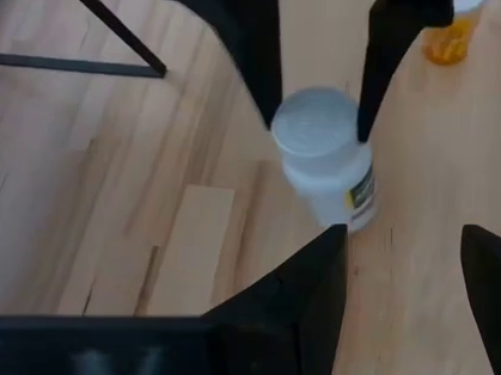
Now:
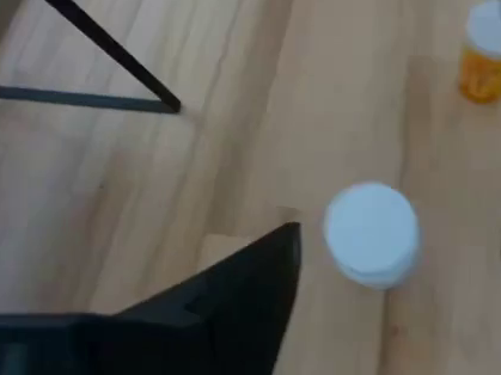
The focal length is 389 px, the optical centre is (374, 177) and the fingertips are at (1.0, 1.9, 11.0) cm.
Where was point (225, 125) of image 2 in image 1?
[207, 88]
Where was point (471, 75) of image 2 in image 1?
[435, 39]
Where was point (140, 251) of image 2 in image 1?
[126, 201]
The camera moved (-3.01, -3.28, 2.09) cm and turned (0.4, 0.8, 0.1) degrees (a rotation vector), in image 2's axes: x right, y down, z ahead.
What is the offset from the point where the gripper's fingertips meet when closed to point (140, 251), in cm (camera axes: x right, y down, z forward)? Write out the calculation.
Match in image 1: (126, 201)
Lens distortion: small
With the camera's turn undone = (126, 201) rotated by (-0.4, -0.8, -0.1) degrees = (118, 204)
Disparity in y = 204 - 251 = -47 px
Pixels from centre = 204 - 177 = 27 px
Depth = (focal length · move down - pixels from centre · move ahead) / disparity = (389 · (-3.28) - 27 · 2.09) / (-47) = (-1275.92 - 56.43) / (-47) = -1332.35 / (-47) = 28.3 cm
Right of the camera ≈ -17.3 cm
Down from the camera ≈ 5.5 cm
From the fingertips = (right, down, depth) - fingertips = (-17.3, 5.5, 28.3) - (1.0, 1.9, 11.0) = (-18.3, 3.6, 17.3) cm
Between the fingers? no
